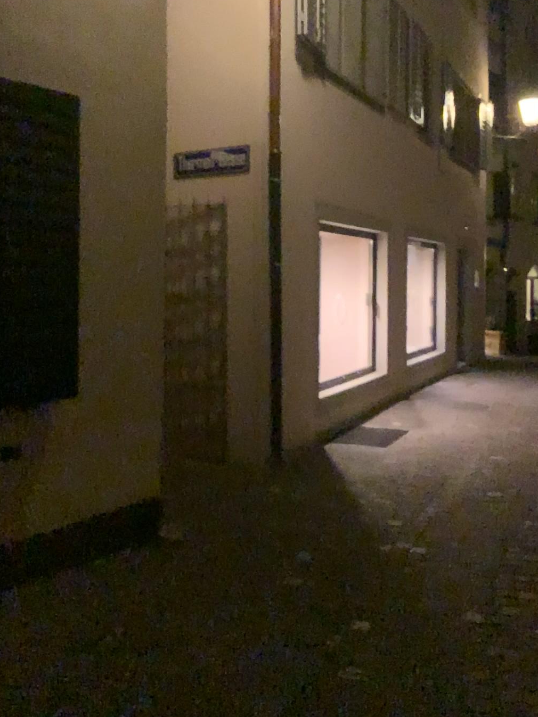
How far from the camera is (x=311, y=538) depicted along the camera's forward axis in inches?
197

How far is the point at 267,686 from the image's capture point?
338cm

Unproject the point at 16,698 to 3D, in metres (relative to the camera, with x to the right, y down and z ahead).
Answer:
(-0.91, 1.22, 3.24)

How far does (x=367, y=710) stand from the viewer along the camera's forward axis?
3.19 m

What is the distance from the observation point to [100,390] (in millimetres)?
4742

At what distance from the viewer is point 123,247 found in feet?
15.8

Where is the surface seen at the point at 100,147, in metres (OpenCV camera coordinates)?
(-0.91, -1.14, 4.59)

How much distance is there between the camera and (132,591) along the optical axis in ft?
13.8

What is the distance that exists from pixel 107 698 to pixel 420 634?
1336mm

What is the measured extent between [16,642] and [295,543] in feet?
5.73

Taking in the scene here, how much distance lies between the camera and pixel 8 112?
389cm

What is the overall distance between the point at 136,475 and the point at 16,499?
0.88 m

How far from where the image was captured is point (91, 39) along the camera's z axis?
4467 mm

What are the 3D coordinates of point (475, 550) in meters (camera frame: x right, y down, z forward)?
(1.16, 1.07, 4.86)

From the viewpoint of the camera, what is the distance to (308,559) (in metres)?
4.71
